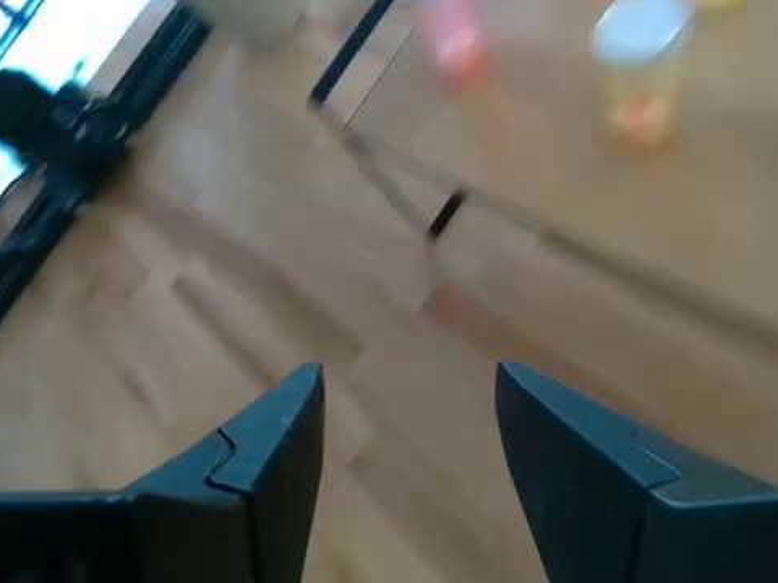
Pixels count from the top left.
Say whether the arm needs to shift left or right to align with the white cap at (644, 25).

Hmm, right.

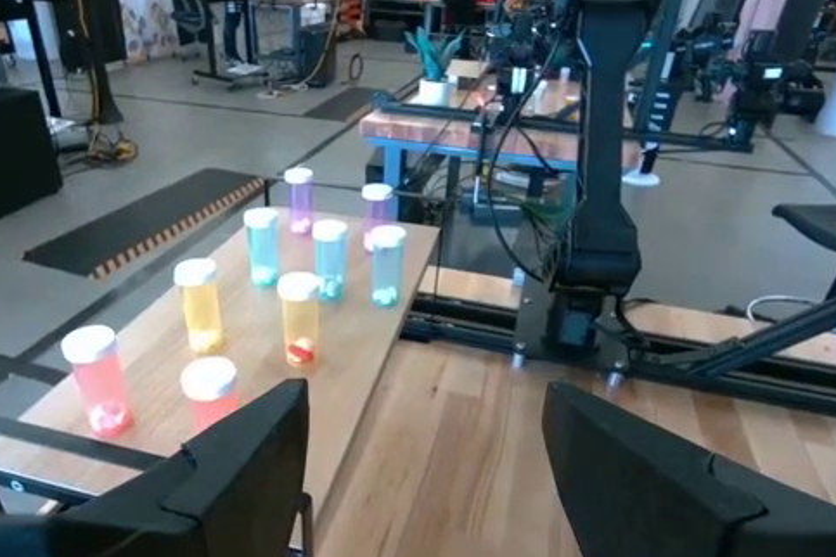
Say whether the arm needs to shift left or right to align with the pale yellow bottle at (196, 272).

Hmm, left.

